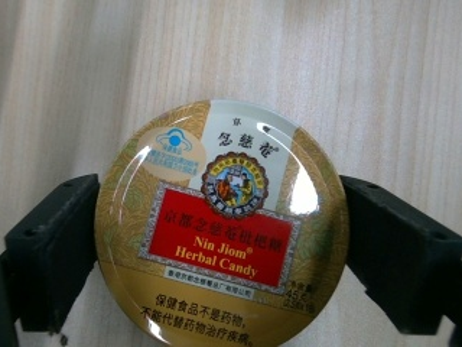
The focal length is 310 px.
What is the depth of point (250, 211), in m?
0.07
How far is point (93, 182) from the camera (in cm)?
8.7
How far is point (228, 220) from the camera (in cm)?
7.8
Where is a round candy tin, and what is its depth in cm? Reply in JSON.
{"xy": [223, 227], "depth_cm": 8.4}
